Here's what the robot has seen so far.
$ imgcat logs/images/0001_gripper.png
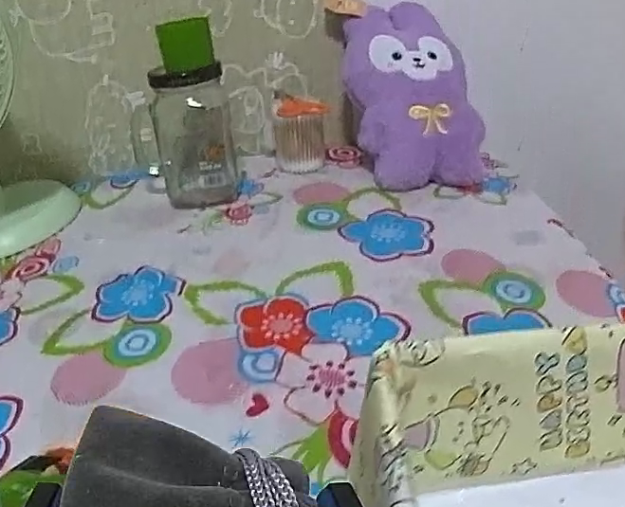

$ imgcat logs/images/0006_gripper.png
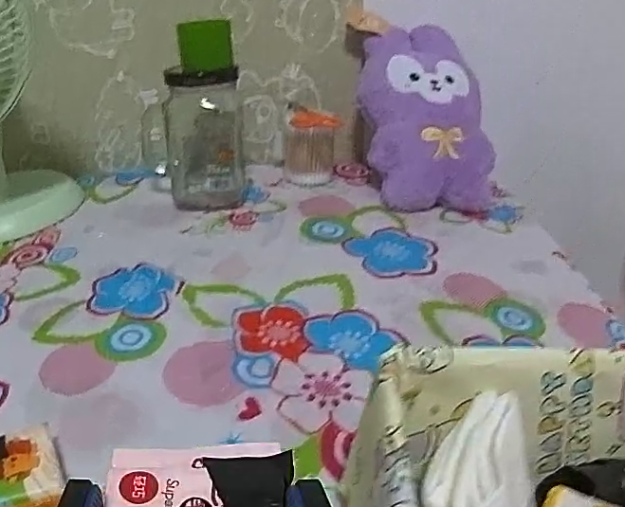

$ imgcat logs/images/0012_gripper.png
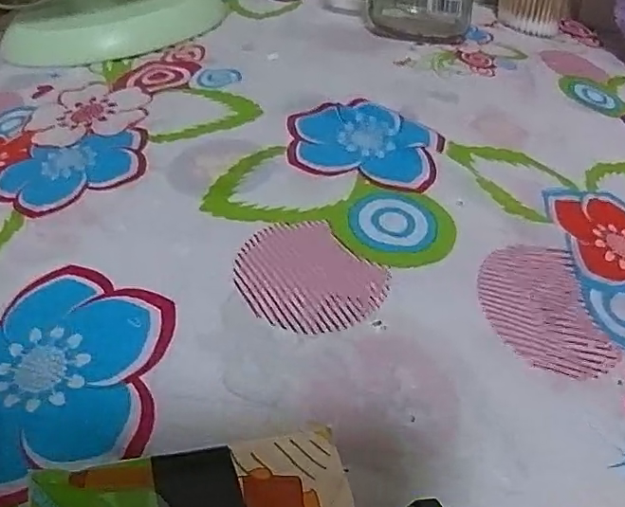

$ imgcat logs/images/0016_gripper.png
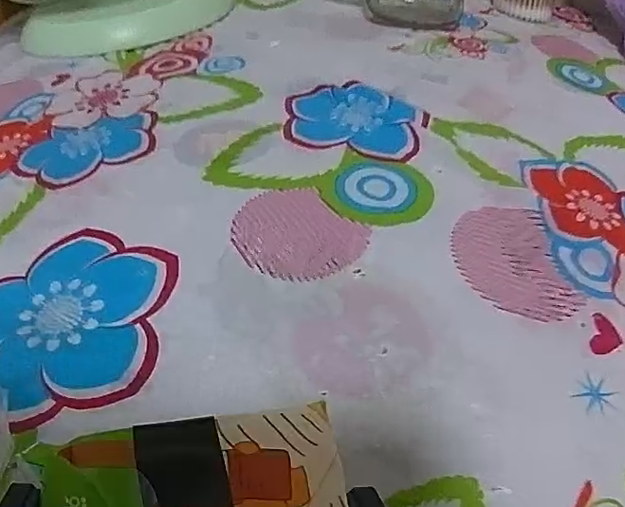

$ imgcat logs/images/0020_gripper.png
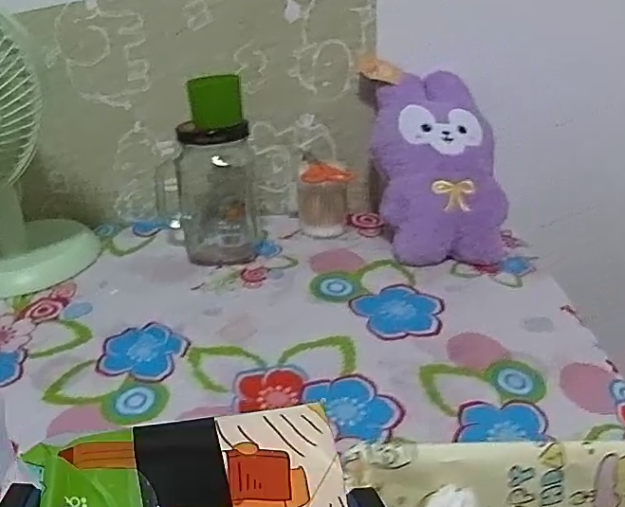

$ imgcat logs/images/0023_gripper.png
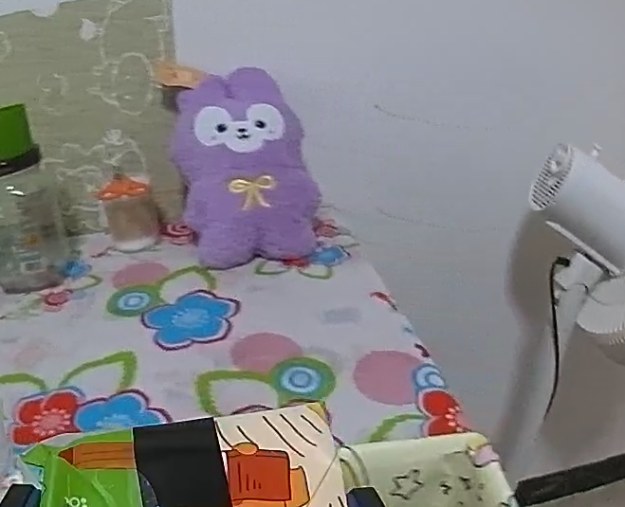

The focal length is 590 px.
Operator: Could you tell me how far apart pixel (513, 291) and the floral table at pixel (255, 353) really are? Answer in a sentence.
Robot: It's about 542 millimeters.
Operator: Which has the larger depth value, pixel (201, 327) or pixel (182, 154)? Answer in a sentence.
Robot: Pixel (182, 154) is more distant.
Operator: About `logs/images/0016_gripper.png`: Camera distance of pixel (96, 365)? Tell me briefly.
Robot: About 174 millimeters.
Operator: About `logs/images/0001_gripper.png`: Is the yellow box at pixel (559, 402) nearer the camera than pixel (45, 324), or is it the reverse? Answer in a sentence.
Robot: Pretty sure it's the yellow box at pixel (559, 402).
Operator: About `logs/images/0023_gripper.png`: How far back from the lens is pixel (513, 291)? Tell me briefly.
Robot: Estimated at 850 millimeters.
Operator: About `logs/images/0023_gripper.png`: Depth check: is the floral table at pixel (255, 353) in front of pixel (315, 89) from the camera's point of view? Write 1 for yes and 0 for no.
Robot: 1
